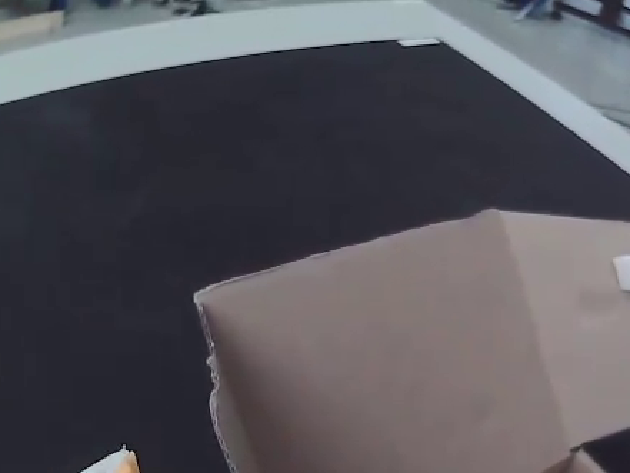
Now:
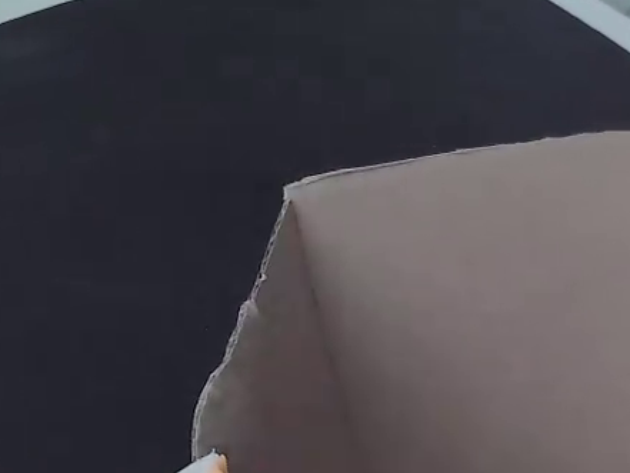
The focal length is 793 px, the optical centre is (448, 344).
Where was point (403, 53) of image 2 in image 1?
[382, 143]
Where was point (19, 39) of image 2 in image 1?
[58, 104]
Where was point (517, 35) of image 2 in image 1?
[489, 129]
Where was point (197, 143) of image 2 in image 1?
[200, 209]
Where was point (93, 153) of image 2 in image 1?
[116, 209]
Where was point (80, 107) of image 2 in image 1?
[108, 170]
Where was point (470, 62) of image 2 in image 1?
[440, 153]
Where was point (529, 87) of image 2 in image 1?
[489, 177]
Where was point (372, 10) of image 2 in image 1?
[362, 103]
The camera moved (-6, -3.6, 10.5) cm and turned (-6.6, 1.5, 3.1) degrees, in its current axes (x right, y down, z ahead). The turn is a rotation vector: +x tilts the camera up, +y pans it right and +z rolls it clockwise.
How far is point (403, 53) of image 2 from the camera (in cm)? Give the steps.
Match in image 1: (382, 143)
Lens distortion: too large to triangulate
Depth by eye ≈ 63.6 cm
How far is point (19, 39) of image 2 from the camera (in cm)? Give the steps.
Match in image 1: (58, 104)
Lens distortion: too large to triangulate
Depth by eye ≈ 53.4 cm
